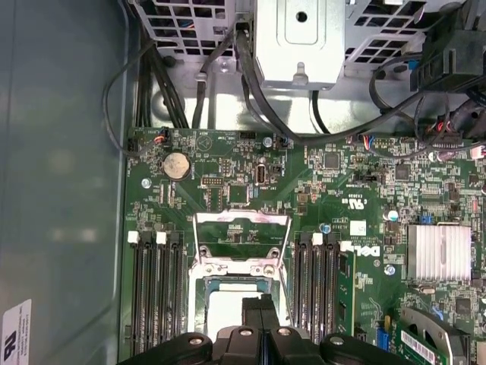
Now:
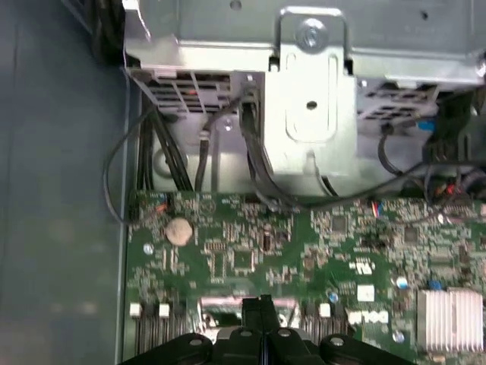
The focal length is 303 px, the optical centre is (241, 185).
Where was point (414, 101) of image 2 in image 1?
[403, 30]
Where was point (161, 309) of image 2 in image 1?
[158, 237]
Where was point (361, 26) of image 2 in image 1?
out of view
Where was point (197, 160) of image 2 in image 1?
[194, 102]
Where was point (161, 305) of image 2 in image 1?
[158, 233]
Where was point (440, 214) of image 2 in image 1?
[430, 152]
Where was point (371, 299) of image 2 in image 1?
[363, 234]
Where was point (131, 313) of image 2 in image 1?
[129, 241]
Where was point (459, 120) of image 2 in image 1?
[445, 39]
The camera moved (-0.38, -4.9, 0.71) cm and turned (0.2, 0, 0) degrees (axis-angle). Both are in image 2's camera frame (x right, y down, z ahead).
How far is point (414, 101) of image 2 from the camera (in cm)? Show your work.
In image 1: (403, 30)
Lens distortion: small
Corrected for the turn = (403, 30) rotated by (-0.2, 0, 0) degrees = (403, 31)
Disparity in y = 31 - 101 = -70 px
Pixels from centre = 31 - 185 = -154 px
Depth = (focal length * move down - pixels from centre * move ahead) / disparity = (303 * (-4.9) - (-154) * 0.71) / (-70) = (-1484.7 - (-109.34)) / (-70) = -1375.36 / (-70) = 19.6 cm
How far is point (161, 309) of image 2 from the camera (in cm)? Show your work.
In image 1: (158, 237)
Lens distortion: small
Corrected for the turn = (158, 237) rotated by (-0.2, 0, 0) degrees = (158, 238)
Disparity in y = 238 - 309 = -71 px
Pixels from centre = 238 - 185 = 53 px
Depth = (focal length * move down - pixels from centre * move ahead) / disparity = (303 * (-4.9) - 53 * 0.71) / (-71) = (-1484.7 - 37.63) / (-71) = -1522.33 / (-71) = 21.4 cm
